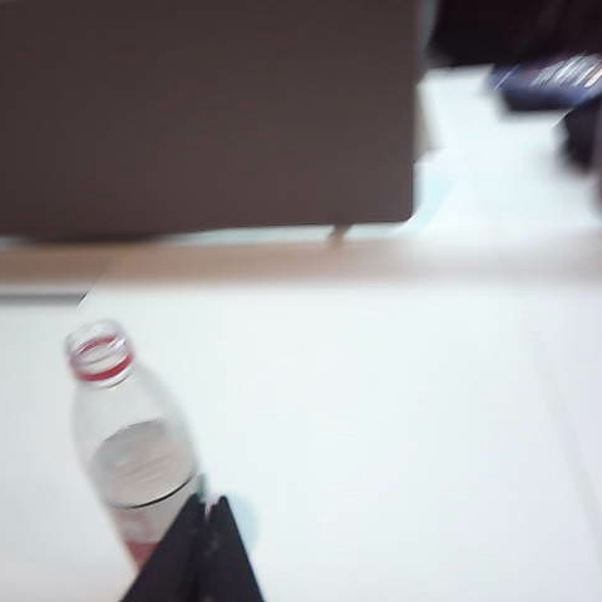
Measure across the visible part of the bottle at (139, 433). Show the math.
Actual size ≈ 5.9 cm
Endpoints: (82, 462), (179, 413)
Size in pixels = √((179 − 82)² + (462 − 413)²) = 109 px
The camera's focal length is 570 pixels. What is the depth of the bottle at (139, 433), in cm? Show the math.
Distance from the camera = focal length × actual size / size in pixels = 570 × 5.9 / 109 = 30.9 cm
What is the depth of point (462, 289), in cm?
65.2
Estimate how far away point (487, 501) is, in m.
0.434
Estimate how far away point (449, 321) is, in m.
0.609
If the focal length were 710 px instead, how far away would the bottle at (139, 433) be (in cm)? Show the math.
Distance from the camera = focal length × actual size / size in pixels = 710 × 5.9 / 109 = 38.4 cm
